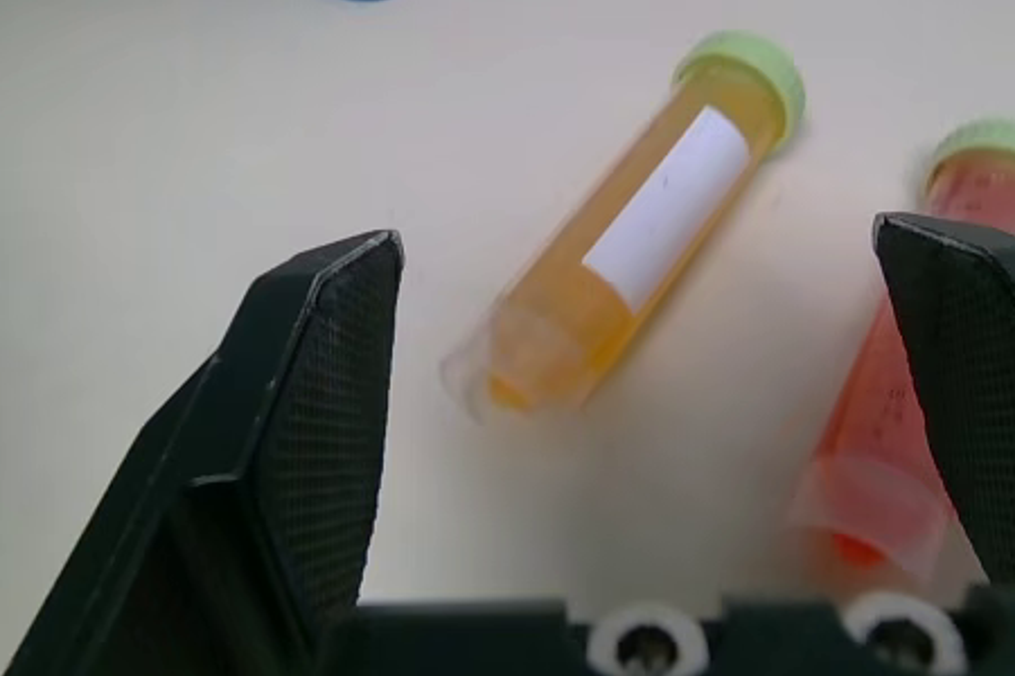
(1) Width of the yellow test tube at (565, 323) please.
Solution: 1.0 in
